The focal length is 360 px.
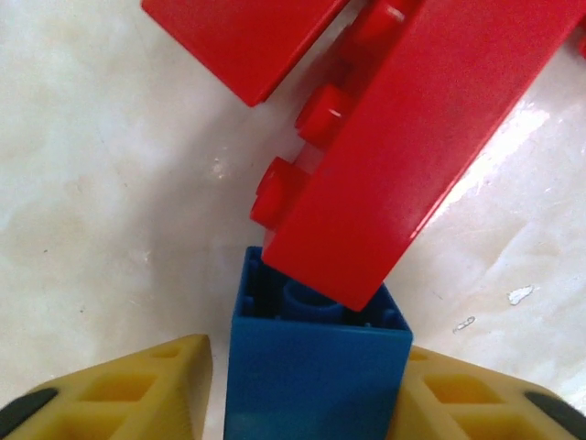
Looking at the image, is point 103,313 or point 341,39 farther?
point 103,313

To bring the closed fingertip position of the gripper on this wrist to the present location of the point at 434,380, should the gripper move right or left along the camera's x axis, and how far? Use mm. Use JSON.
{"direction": "right", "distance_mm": 28}

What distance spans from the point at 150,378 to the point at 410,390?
5.0cm

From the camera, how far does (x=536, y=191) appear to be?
8.7cm

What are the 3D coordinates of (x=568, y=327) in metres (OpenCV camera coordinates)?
(0.079, 0.029, 0.100)

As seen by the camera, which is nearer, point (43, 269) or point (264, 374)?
point (264, 374)

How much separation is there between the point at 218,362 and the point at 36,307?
5.1 centimetres

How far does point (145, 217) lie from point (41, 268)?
32 mm

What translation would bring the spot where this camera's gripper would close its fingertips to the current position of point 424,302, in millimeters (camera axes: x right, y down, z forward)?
(36, -13, 3)

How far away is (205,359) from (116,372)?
0.074 ft

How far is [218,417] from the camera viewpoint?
0.11 m

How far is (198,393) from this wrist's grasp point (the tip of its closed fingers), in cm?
2.5

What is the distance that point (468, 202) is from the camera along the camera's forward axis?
0.287ft

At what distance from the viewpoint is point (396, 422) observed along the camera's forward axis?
0.07 metres

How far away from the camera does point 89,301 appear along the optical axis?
0.10 m

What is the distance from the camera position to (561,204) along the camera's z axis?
0.288 feet

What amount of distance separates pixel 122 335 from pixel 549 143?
119 millimetres

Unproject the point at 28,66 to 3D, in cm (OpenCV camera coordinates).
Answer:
(-5.5, -3.3, 7.6)

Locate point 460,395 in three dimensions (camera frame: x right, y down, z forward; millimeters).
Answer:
(35, 35, 72)

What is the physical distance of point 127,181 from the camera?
85mm

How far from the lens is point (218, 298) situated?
0.312 ft

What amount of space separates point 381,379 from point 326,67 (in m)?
0.06

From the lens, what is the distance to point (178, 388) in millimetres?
69

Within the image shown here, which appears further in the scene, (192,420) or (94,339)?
(94,339)
